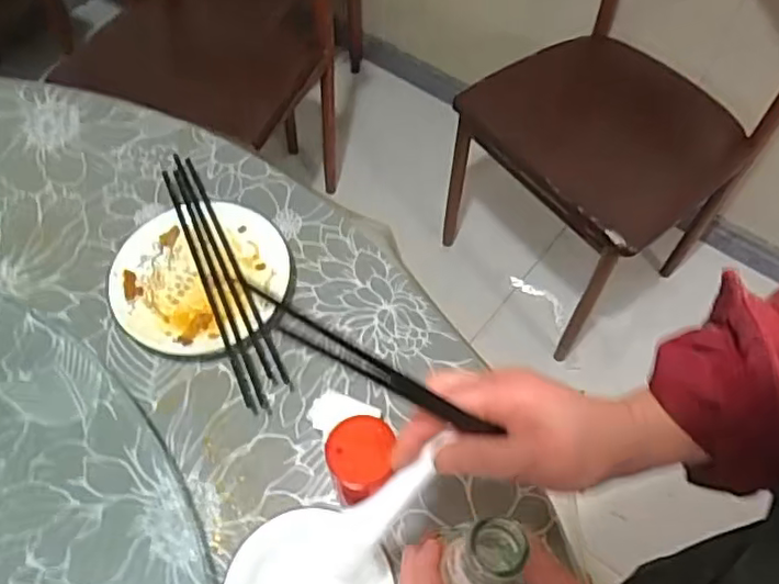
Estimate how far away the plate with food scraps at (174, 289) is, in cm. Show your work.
Opposite edges: (106, 281), (295, 280)
True size ≈ 17.2 cm
Apparent size = √((295 - 106)² + (281 - 280)²) = 189 px
Focal length ≈ 670 px
Distance from the camera = focal length × true size / apparent size = 670 × 17.2 / 189 = 61.0 cm
